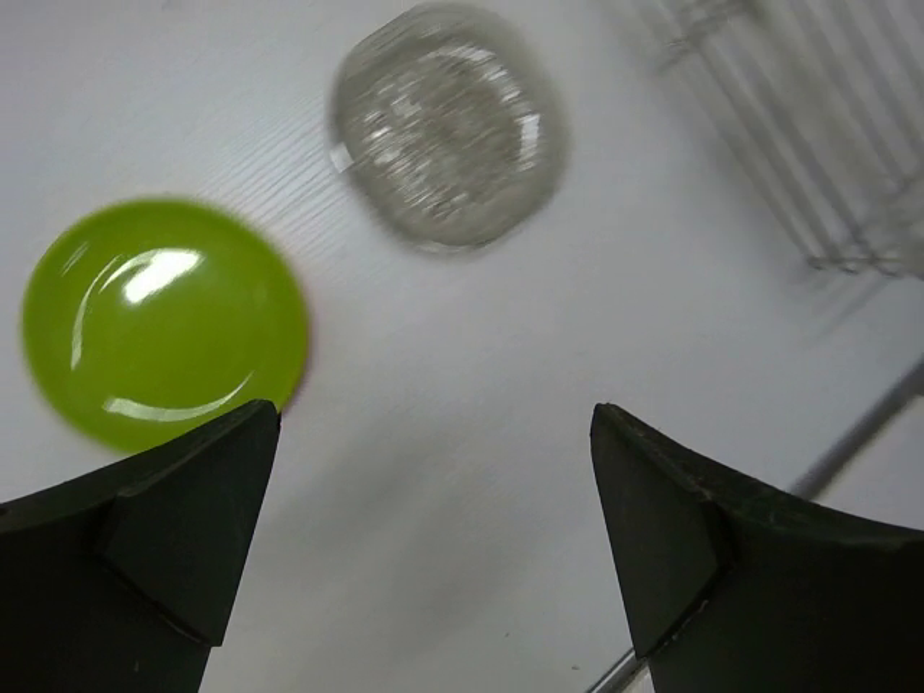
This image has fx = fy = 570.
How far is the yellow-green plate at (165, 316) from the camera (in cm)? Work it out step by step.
Physical size: about 15.0 cm
Opposite edges: (28, 357), (292, 278)
Size in pixels = sqrt((292 - 28)^2 + (357 - 278)^2) = 276 px
Depth = focal length * physical size / size in pixels = 570 * 15.0 / 276 = 31.0 cm
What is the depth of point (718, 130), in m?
0.414
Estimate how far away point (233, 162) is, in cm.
34.4
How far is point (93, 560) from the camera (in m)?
0.076
